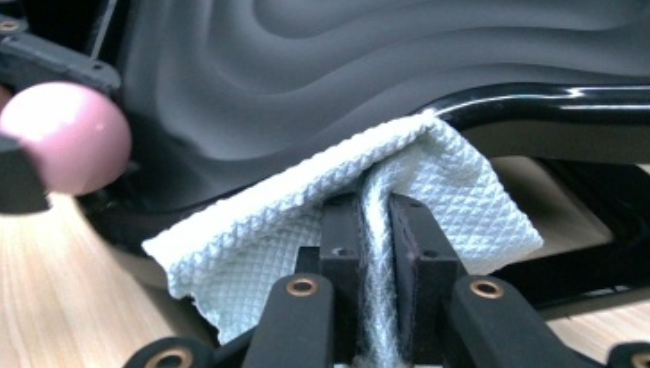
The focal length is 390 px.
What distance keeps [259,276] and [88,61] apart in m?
0.085

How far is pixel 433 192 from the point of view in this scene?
0.341 feet

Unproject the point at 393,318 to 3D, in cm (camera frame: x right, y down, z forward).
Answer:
(1.4, 2.8, 8.0)

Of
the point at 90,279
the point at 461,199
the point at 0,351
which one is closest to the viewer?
the point at 461,199

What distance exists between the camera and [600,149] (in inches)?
4.54

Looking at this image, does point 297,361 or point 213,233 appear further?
point 213,233

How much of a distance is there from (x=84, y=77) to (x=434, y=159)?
0.104 meters

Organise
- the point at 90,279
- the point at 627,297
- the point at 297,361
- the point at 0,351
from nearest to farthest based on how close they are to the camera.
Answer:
1. the point at 297,361
2. the point at 627,297
3. the point at 0,351
4. the point at 90,279

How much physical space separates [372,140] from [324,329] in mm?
48

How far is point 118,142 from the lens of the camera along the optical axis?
115 mm

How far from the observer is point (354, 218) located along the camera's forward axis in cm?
8.6

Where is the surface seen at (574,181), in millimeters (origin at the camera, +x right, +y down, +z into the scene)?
(159, -2, 243)

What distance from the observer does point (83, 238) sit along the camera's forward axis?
0.287 meters

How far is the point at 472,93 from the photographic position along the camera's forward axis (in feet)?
0.314

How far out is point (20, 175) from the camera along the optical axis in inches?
3.82

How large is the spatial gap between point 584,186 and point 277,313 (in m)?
0.245

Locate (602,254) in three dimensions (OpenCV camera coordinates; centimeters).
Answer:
(14.5, 3.7, 19.6)

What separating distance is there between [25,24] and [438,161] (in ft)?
0.450

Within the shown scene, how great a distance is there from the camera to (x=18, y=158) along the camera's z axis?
0.094 m

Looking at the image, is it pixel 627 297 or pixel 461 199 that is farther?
pixel 627 297

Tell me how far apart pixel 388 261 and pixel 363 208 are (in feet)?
0.050

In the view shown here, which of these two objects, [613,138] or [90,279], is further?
[90,279]

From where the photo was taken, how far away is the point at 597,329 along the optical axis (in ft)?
0.563
